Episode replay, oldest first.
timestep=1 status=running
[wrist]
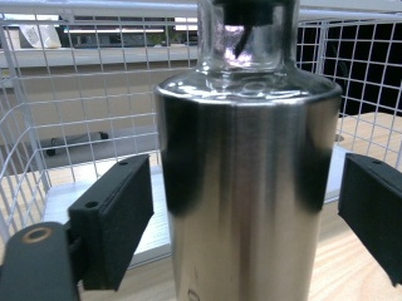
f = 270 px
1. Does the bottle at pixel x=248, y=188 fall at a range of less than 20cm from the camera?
Yes.
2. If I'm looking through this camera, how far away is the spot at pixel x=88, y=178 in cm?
About 35.2cm.
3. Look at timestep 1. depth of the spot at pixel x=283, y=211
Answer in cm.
About 6.5cm.
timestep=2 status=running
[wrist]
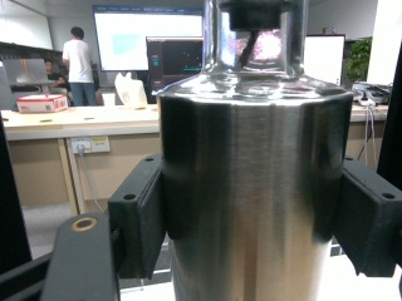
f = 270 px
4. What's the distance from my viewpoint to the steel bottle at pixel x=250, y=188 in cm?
About 6.5cm.
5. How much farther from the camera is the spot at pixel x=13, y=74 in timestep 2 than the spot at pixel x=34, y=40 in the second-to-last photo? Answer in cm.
231.6cm.
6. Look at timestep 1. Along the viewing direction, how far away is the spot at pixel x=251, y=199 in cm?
About 6.5cm.
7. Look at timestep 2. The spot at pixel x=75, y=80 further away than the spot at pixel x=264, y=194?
Yes.
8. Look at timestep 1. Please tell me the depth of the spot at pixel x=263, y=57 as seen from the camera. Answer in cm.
About 6.3cm.
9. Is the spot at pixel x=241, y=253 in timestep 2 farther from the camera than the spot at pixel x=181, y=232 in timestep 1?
No.
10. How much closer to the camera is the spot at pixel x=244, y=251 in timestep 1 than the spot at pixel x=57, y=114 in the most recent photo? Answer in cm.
145.3cm.
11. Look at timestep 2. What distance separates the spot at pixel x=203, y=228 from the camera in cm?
About 7.3cm.
